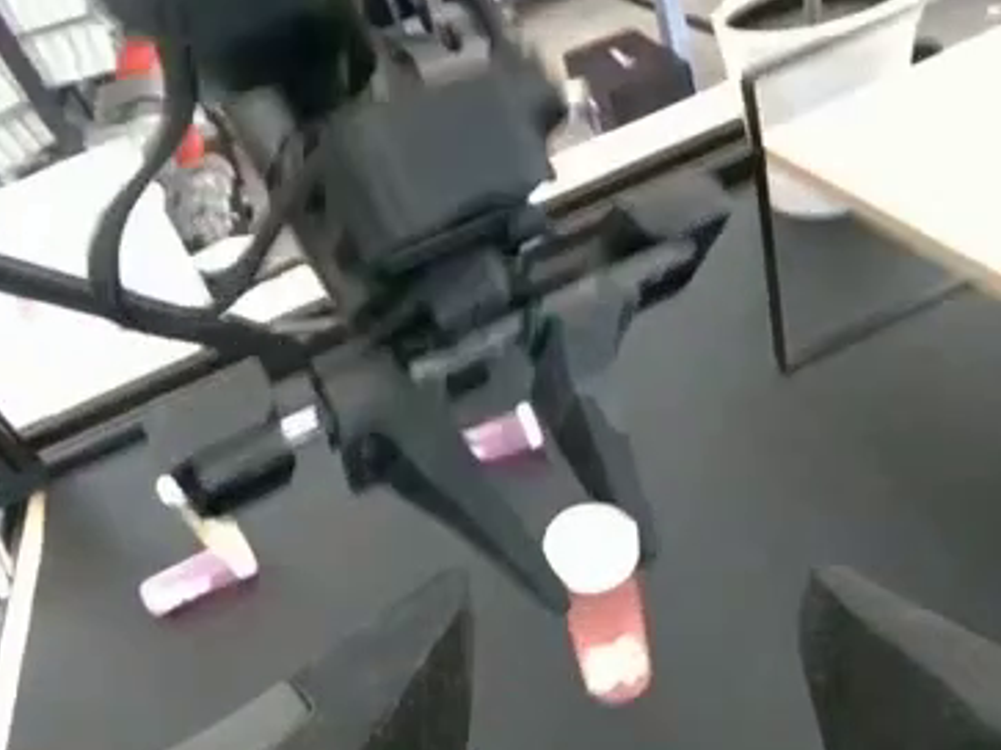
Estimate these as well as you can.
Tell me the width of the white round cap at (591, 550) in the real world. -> About 2.7 centimetres across.
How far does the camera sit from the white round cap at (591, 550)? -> Roughly 25.0 centimetres.
